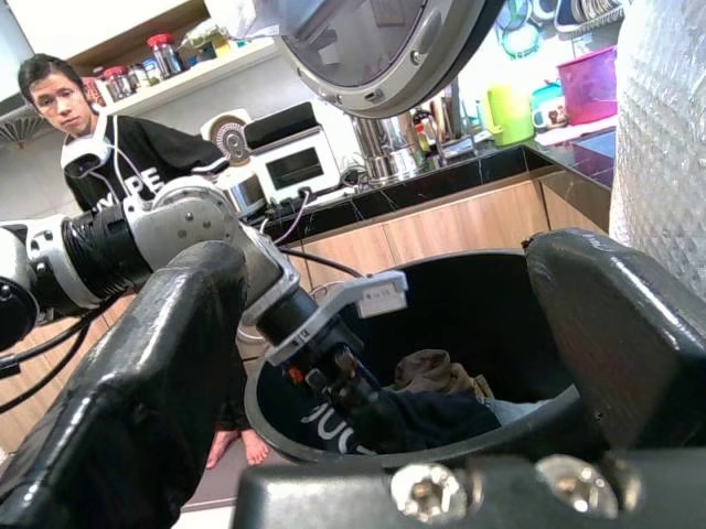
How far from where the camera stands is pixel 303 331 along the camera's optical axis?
30.1 centimetres

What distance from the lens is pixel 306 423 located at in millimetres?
361

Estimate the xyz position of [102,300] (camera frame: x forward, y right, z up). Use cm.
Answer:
(28.0, -15.8, -2.7)

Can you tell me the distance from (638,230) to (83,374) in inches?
10.89

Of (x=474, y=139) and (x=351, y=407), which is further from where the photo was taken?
(x=474, y=139)

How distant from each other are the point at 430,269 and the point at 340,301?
0.684 feet

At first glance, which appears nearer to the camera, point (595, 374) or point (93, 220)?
point (595, 374)

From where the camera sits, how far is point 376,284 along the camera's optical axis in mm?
316

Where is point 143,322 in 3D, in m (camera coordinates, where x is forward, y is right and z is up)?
(0.065, -0.030, -0.009)

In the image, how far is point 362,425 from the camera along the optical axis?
12.79 inches

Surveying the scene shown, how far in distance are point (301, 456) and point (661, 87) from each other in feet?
0.87

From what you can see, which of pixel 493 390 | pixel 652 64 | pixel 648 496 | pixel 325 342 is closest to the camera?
pixel 648 496

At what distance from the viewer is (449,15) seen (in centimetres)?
29.3

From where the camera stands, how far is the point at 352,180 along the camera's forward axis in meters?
1.58

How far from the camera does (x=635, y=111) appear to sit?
0.808 feet

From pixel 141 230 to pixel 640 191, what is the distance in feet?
0.94

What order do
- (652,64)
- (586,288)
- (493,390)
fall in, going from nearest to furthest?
(586,288) < (652,64) < (493,390)

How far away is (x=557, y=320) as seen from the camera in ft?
0.30

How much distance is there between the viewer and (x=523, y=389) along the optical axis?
0.47 metres

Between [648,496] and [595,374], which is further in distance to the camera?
[595,374]

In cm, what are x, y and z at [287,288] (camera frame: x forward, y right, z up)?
(30.2, -4.5, -2.1)

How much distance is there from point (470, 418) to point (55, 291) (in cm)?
33.0

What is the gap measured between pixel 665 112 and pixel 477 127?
4.347 ft
